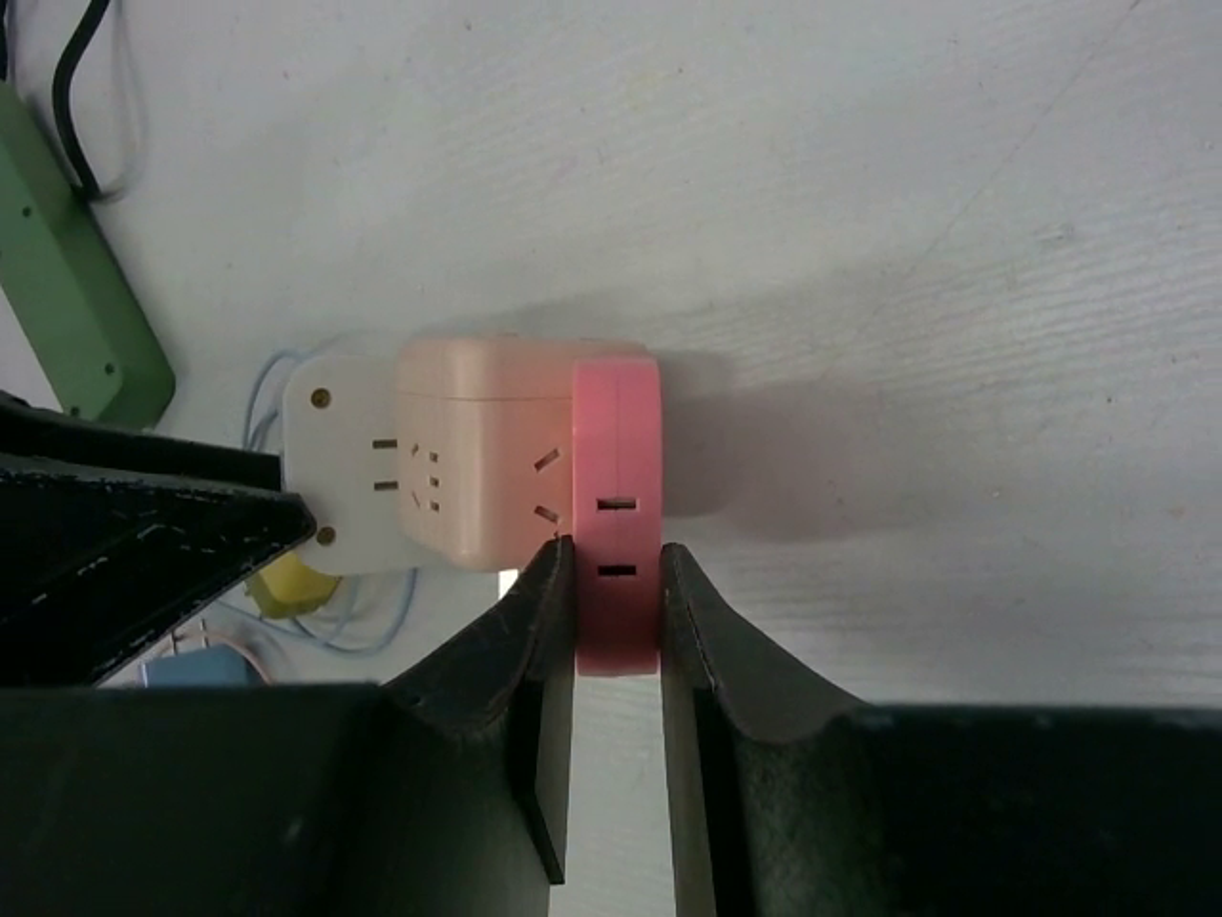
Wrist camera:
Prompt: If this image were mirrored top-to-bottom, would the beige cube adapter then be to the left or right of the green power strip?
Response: right

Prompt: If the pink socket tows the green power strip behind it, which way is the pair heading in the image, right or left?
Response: right

